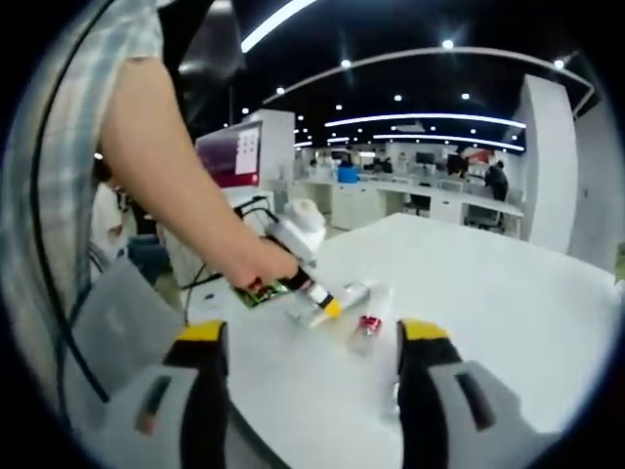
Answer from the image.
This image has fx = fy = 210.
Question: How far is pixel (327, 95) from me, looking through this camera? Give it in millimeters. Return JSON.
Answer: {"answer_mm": 3791}

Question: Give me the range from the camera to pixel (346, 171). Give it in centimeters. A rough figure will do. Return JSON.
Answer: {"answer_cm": 308}

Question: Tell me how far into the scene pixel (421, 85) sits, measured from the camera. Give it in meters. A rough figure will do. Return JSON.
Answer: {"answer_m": 2.65}

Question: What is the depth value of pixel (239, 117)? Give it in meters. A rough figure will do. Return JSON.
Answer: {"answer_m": 4.47}

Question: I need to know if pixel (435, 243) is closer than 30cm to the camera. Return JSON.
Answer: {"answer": false}

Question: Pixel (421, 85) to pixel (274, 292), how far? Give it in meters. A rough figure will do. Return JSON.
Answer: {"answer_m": 4.18}

